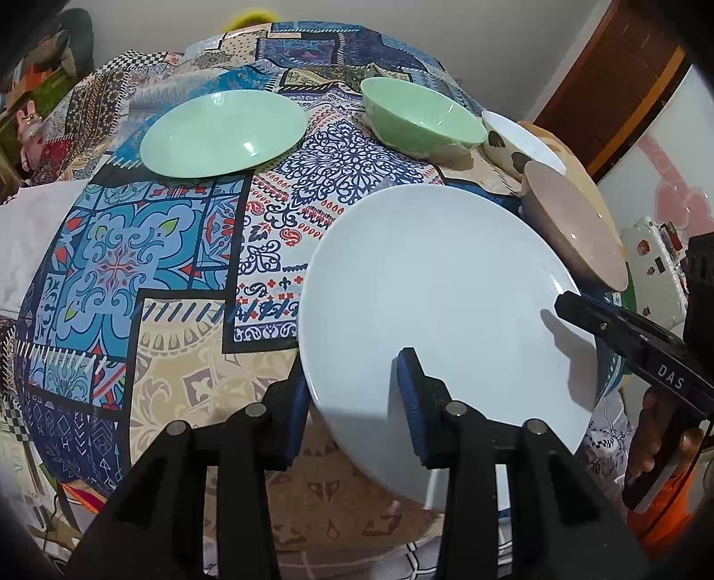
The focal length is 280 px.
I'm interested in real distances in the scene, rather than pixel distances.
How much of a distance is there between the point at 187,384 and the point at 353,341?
0.097 metres

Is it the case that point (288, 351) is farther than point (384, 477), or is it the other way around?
point (288, 351)

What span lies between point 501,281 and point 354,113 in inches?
9.69

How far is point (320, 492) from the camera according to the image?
0.108 metres

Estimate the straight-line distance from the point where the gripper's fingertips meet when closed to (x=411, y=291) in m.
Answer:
0.048

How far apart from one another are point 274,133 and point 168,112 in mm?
154

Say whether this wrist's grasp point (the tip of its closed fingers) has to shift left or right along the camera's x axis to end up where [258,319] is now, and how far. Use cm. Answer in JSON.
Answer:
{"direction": "left", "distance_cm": 5.8}

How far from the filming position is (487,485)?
0.047m

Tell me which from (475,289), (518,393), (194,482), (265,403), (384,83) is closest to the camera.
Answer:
(194,482)

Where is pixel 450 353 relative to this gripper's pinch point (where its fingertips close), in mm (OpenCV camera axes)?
(49, 0, 7)

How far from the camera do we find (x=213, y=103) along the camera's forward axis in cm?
24.8

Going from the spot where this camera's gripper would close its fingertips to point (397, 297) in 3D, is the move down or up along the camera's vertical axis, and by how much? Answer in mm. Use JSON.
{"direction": "up", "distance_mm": 30}

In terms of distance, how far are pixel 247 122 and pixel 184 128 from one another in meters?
0.077

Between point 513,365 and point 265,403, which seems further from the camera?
point 513,365

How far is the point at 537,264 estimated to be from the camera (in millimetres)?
173

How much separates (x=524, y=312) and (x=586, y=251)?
0.170 meters

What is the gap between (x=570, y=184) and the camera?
0.232m

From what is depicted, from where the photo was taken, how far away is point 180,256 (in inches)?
6.37

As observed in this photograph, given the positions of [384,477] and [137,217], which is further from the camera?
[137,217]

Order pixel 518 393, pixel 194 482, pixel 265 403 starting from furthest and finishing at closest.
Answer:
1. pixel 518 393
2. pixel 265 403
3. pixel 194 482

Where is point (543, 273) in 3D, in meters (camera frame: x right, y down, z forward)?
(0.139, -0.011, 0.171)

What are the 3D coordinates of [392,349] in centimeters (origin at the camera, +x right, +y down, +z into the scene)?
(1.7, 2.9, 12.8)

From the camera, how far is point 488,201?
0.585 ft

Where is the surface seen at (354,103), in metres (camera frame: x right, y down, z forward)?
(-0.004, -0.226, 0.281)

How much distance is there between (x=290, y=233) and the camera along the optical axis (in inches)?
7.27

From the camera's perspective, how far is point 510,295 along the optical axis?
0.540 ft

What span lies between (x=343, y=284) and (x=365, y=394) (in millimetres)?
52
